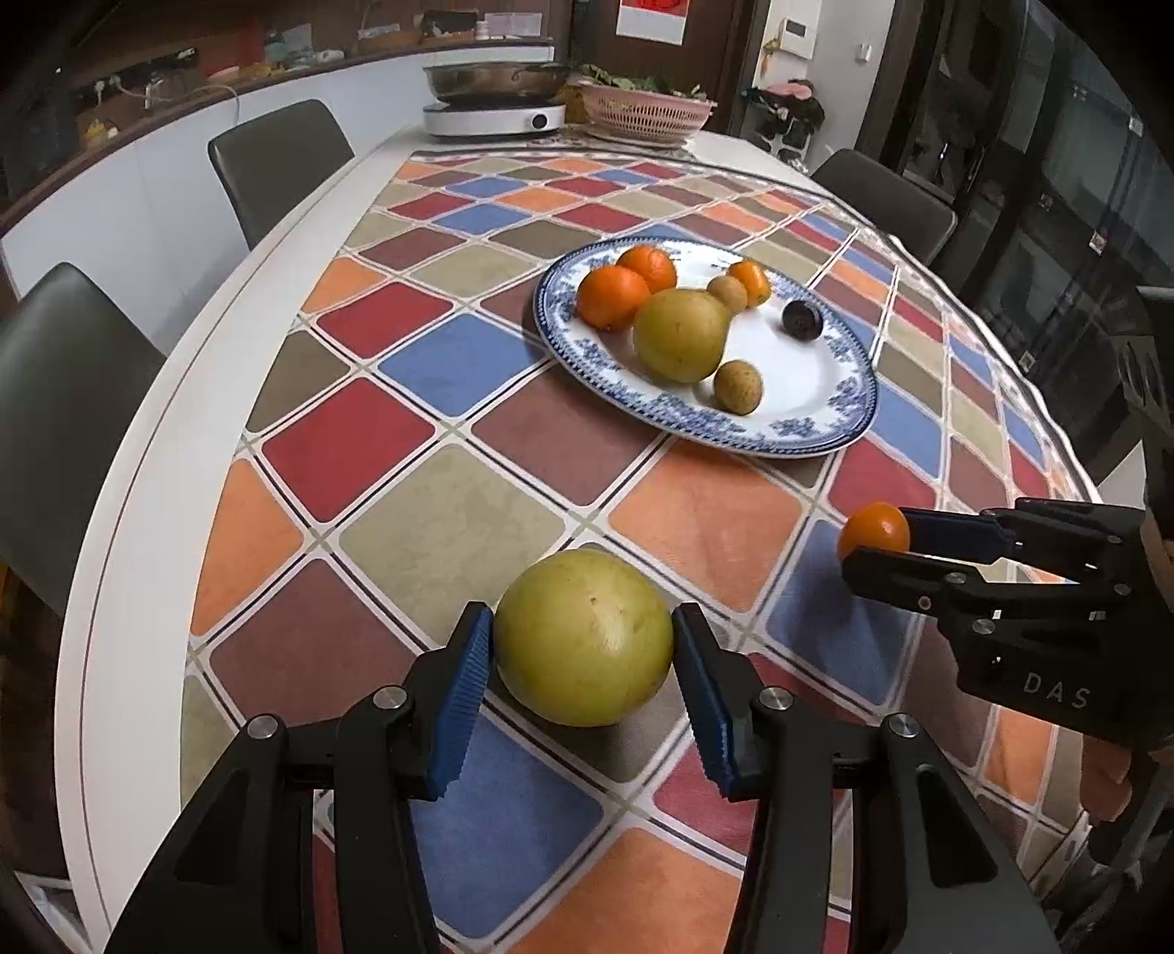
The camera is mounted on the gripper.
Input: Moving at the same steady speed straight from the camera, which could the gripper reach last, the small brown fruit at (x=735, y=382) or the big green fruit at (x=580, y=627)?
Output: the small brown fruit
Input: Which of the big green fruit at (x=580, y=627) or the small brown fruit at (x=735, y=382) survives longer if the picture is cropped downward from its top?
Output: the big green fruit
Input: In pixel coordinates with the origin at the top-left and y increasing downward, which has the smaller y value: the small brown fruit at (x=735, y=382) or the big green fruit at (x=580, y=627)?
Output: the small brown fruit
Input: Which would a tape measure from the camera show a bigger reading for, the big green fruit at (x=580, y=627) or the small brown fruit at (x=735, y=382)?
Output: the small brown fruit
